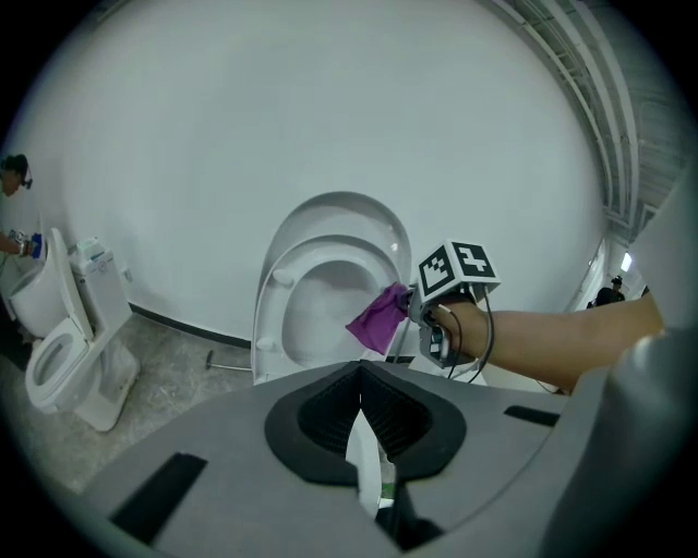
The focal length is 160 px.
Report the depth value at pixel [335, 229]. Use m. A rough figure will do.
About 0.36 m.
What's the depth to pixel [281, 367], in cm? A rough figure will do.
Looks like 45 cm.
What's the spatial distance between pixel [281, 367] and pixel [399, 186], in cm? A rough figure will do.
My estimate is 77 cm.
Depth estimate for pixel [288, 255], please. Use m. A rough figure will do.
Maybe 0.33 m.
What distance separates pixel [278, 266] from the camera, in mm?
327 mm or so.
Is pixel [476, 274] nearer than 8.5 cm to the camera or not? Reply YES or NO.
NO
